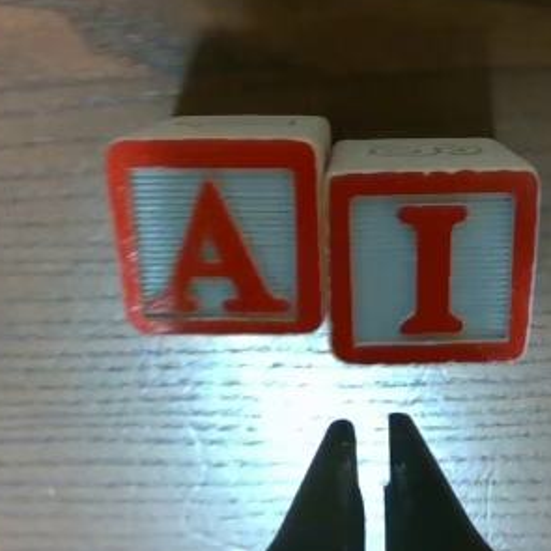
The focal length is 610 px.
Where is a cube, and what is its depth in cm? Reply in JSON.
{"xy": [434, 198], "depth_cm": 8.4}
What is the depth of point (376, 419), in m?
0.13
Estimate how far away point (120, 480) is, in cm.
13.3
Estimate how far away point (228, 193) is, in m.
0.08
